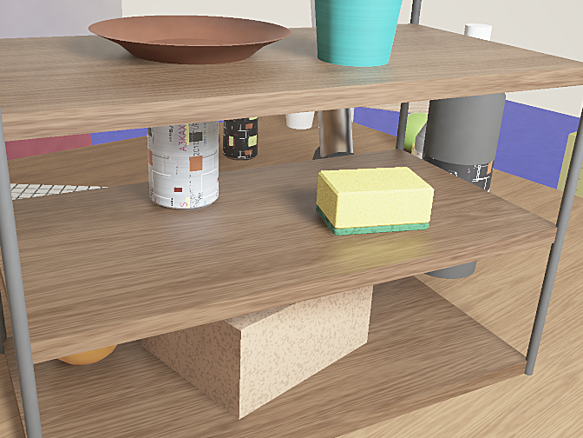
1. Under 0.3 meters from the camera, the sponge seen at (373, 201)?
no
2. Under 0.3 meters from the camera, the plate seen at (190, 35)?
no
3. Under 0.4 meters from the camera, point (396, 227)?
no
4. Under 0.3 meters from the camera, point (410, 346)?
no
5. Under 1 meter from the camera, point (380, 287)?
yes
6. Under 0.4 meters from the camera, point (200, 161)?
no
